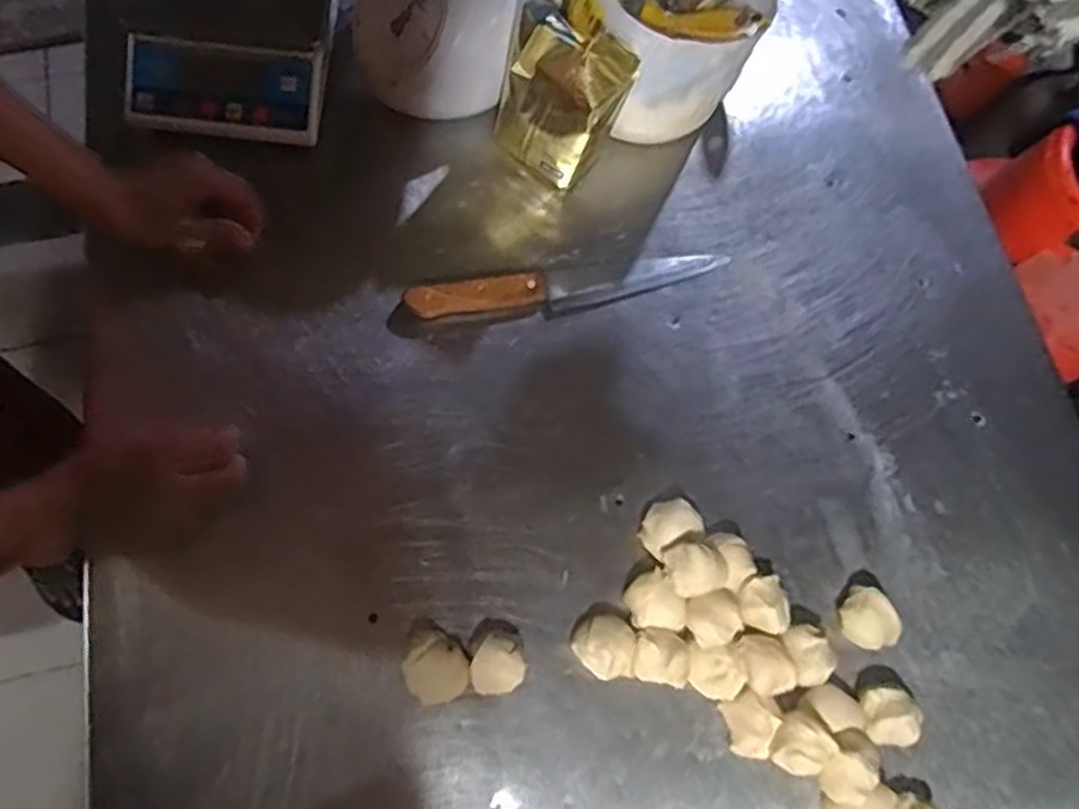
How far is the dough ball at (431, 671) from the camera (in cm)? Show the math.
Edges: (433, 626), (433, 706)
Actual size parallel to the image plane ≈ 6.1 cm
Size in pixels = 706 − 626 = 80 px
Focal length ≈ 770 px
Depth = focal length × actual size / size in pixels = 770 × 6.1 / 80 = 58.7 cm
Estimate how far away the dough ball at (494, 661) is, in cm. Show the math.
Edges: (495, 634), (495, 696)
Actual size parallel to the image plane ≈ 4.8 cm
Size in pixels = 696 − 634 = 62 px
Depth = focal length × actual size / size in pixels = 770 × 4.8 / 62 = 59.6 cm
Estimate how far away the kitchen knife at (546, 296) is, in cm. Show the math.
Edges: (402, 298), (727, 263)
Actual size parallel to the image plane ≈ 30.2 cm
Size in pixels = √((727 − 402)² + (298 − 263)²) = 327 px
Depth = focal length × actual size / size in pixels = 770 × 30.2 / 327 = 71.1 cm
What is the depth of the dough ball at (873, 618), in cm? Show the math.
Edges: (870, 586), (870, 651)
Actual size parallel to the image plane ≈ 5.1 cm
Size in pixels = 651 − 586 = 65 px
Depth = focal length × actual size / size in pixels = 770 × 5.1 / 65 = 60.4 cm
